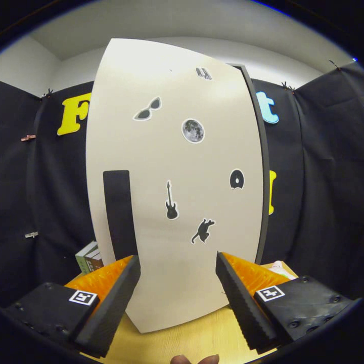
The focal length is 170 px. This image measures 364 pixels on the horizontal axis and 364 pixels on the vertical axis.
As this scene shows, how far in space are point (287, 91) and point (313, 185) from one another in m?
0.846

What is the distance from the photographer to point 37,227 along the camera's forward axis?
68.8cm

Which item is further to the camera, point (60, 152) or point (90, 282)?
point (60, 152)

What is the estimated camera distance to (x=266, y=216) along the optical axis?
1.218 ft

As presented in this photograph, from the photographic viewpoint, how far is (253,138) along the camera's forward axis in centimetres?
35.0

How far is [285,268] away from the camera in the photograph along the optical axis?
655 millimetres

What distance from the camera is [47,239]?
722 mm

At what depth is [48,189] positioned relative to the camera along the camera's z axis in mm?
770

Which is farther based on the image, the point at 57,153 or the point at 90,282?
the point at 57,153

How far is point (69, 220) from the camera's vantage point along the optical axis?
0.799 metres

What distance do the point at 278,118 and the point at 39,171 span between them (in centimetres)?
159.4

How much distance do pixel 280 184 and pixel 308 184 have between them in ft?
0.764

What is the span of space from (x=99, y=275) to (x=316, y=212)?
4.009 ft

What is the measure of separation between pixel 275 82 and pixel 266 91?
21.1 centimetres

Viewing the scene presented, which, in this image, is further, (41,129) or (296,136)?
(296,136)

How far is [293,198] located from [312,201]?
0.152 meters

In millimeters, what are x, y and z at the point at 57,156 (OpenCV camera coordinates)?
(-762, -191, 801)

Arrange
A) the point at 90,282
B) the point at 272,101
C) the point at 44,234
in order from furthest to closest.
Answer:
the point at 272,101
the point at 44,234
the point at 90,282

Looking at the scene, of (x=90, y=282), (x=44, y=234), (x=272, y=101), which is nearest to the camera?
(x=90, y=282)

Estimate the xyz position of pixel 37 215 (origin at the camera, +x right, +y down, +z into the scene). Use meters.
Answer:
(-0.871, 0.220, 0.704)

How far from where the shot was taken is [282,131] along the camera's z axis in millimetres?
921

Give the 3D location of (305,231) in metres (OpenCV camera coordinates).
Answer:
(0.893, 0.391, 0.901)

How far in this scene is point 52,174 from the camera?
0.775 metres
